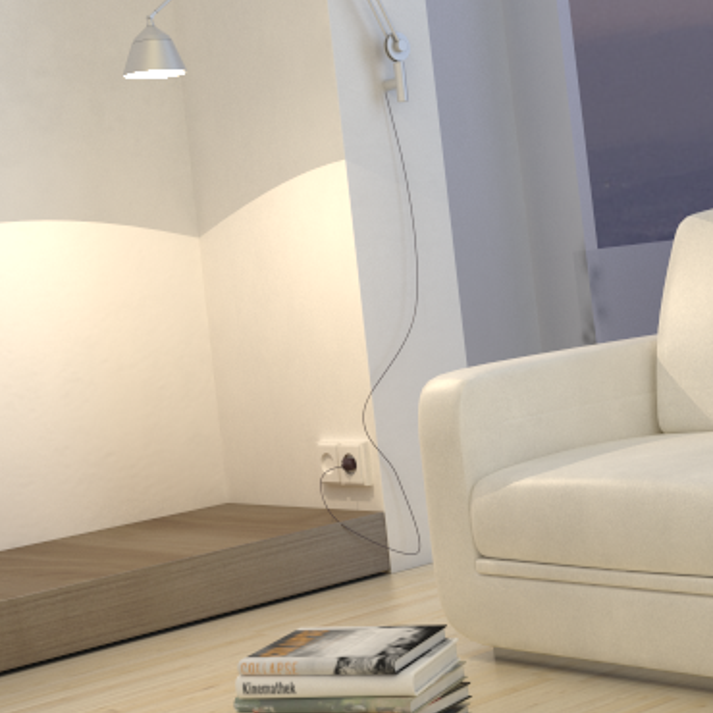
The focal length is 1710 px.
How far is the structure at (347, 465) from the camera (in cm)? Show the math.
Edge pixels: (319, 462), (375, 462)
Actual size ≈ 15.0 cm
Size in the image = 375 - 319 = 56 px
Distance from the camera = focal length * actual size / size in the image = 1710 * 15.0 / 56 = 458.0 cm
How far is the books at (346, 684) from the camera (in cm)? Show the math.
Edge pixels: (236, 694), (458, 656)
Actual size ≈ 38.8 cm
Size in the image = sqrt((458 - 236)^2 + (694 - 656)^2) = 225 px
Distance from the camera = focal length * actual size / size in the image = 1710 * 38.8 / 225 = 294.9 cm
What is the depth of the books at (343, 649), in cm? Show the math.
Edge pixels: (252, 653), (438, 647)
Actual size ≈ 31.9 cm
Size in the image = sqrt((438 - 252)^2 + (653 - 647)^2) = 186 px
Distance from the camera = focal length * actual size / size in the image = 1710 * 31.9 / 186 = 293.3 cm
